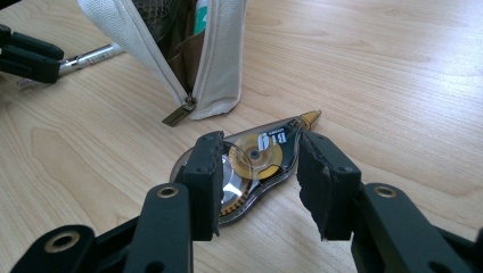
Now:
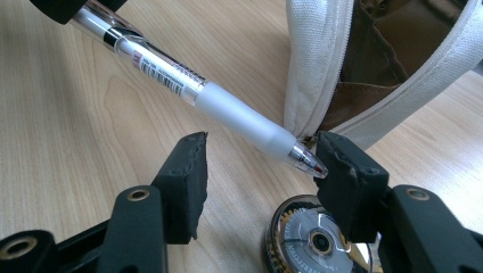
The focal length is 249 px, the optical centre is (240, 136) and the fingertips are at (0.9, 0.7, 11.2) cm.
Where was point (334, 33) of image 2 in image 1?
[128, 16]
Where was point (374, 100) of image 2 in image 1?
[200, 47]
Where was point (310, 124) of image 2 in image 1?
[176, 89]
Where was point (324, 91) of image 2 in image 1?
[157, 62]
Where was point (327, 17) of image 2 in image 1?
[117, 6]
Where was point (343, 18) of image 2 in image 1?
[126, 2]
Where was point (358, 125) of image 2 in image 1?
[208, 71]
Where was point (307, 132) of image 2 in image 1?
[182, 96]
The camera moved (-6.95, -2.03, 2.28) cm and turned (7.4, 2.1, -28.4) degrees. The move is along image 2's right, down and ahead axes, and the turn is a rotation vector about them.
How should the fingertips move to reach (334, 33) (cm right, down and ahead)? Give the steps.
Same point in image 1: (128, 16)
Lens distortion: small
With the camera's turn undone = (128, 16) rotated by (-7.4, -2.1, 28.4) degrees = (185, 13)
Shift in x = 185 - 334 = -149 px
Pixels from centre = 185 - 240 = -55 px
Depth = (focal length × move right - pixels from centre × move ahead) / shift = (249 × (-6.95) - (-55) × 2.28) / (-149) = (-1730.55 - (-125.4)) / (-149) = -1605.15 / (-149) = 10.8 cm
Right of the camera = (x - centre x) × depth / focal length = (334 - 240) × 10.8 / 249 = 4.1 cm
Down from the camera = (y - centre y) × depth / focal length = (33 - 136) × 10.8 / 249 = -4.5 cm
From the fingertips = (right, down, depth) - fingertips = (4.1, -4.5, 10.8) - (0.9, 0.7, 11.2) = (3.2, -5.2, -0.4) cm
Between the fingers? no
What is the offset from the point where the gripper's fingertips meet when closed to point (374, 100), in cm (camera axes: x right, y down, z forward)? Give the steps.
Same point in image 1: (200, 47)
Lens distortion: small
With the camera's turn undone = (200, 47) rotated by (-7.4, -2.1, 28.4) degrees = (231, 70)
Shift in x = 231 - 374 = -143 px
Pixels from centre = 231 - 240 = -9 px
Depth = (focal length × move right - pixels from centre × move ahead) / shift = (249 × (-6.95) - (-9) × 2.28) / (-143) = (-1730.55 - (-20.52)) / (-143) = -1710.03 / (-143) = 12.0 cm
Right of the camera = (x - centre x) × depth / focal length = (374 - 240) × 12.0 / 249 = 6.5 cm
Down from the camera = (y - centre y) × depth / focal length = (100 - 136) × 12.0 / 249 = -1.7 cm
From the fingertips = (right, down, depth) - fingertips = (6.5, -1.7, 12.0) - (0.9, 0.7, 11.2) = (5.6, -2.4, 0.8) cm
Between the fingers? no
